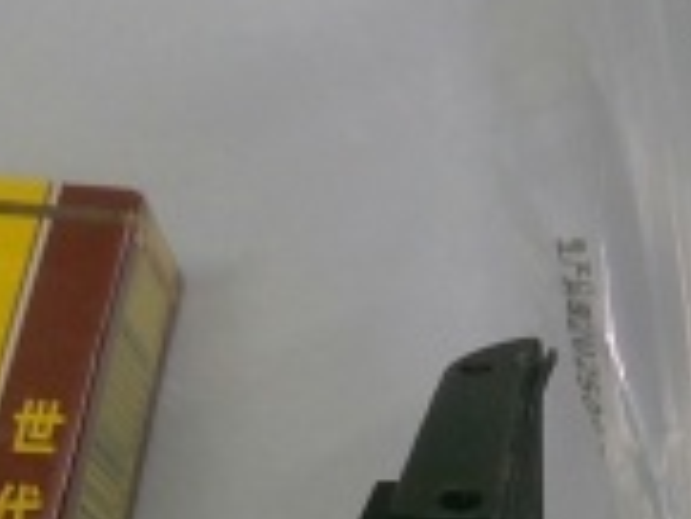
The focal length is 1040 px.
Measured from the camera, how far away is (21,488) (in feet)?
0.428

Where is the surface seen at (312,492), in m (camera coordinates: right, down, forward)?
(-0.004, 0.033, 0.150)

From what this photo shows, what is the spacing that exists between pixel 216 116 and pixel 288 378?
51mm

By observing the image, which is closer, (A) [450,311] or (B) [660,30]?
(A) [450,311]

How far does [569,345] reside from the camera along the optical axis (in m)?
0.158

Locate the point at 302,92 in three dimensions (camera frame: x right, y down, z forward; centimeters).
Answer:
(-0.6, -2.8, 18.7)

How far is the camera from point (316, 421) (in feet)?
0.510

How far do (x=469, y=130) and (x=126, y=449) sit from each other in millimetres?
77

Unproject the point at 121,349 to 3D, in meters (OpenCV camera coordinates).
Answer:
(-0.028, 0.012, 0.146)

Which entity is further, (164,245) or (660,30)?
(660,30)

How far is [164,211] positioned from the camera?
0.177 meters

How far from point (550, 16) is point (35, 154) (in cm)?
9.1

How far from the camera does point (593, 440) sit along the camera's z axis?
14.9 centimetres

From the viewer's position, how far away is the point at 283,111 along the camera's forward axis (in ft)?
0.609

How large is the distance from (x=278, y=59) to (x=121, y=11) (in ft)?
0.096

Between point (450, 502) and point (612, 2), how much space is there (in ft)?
0.464

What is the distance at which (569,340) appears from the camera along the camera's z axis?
158mm

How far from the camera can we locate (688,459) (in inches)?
5.75

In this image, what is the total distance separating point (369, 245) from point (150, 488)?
50mm

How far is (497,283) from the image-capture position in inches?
6.48

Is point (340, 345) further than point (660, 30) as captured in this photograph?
No
